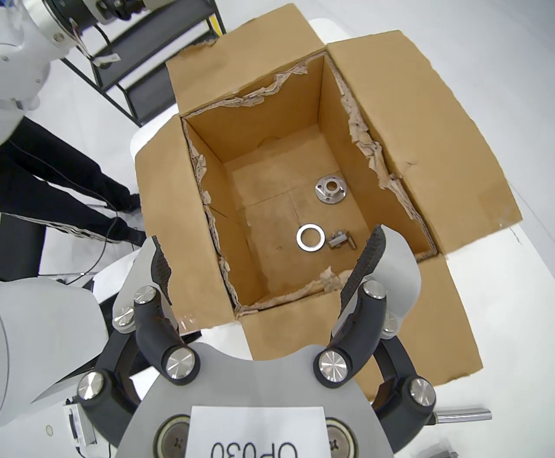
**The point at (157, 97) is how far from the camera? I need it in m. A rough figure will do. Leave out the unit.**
1.4

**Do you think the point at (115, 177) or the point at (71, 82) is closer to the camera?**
point at (115, 177)

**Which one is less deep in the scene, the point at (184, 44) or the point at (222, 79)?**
point at (222, 79)

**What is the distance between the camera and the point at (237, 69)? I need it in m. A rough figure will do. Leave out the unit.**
0.3

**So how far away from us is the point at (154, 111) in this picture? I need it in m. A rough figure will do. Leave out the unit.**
1.4

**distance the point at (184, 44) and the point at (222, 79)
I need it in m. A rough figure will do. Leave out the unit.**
1.6

